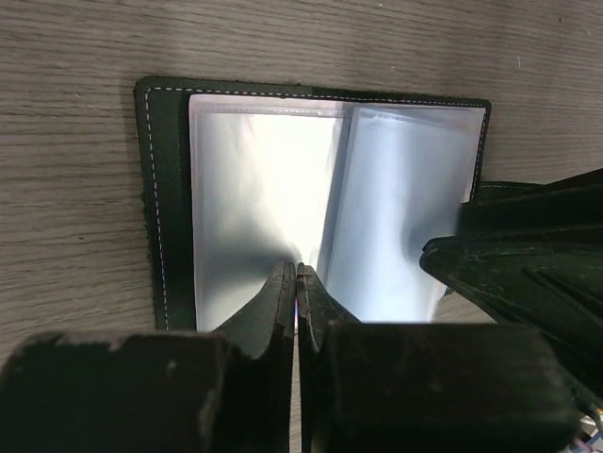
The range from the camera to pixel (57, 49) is 10.1 cm.
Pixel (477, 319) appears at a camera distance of 23.4 cm.
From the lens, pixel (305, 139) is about 13.8 cm away.
